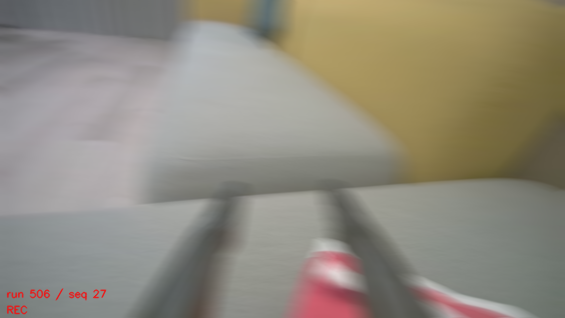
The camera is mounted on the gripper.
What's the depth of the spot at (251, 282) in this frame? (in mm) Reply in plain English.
From the viewpoint of this photo, the spot at (251, 282) is 165 mm away.

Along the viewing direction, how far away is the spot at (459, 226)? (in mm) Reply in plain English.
In camera coordinates, the spot at (459, 226) has a depth of 253 mm.

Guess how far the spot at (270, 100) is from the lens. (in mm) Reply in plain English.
The spot at (270, 100) has a depth from the camera of 514 mm.

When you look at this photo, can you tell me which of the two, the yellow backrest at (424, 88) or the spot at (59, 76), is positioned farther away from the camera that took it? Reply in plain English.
Between the yellow backrest at (424, 88) and the spot at (59, 76), the object deeper in the scene is the spot at (59, 76).

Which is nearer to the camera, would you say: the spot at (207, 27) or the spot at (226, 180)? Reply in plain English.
The nearer to the camera, of the spot at (207, 27) and the spot at (226, 180), is the spot at (226, 180).

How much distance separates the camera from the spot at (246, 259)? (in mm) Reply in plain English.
Measured from the camera, the spot at (246, 259) is 181 mm away.

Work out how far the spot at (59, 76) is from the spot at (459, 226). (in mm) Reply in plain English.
The spot at (459, 226) lies at a distance from the spot at (59, 76) of about 2101 mm.

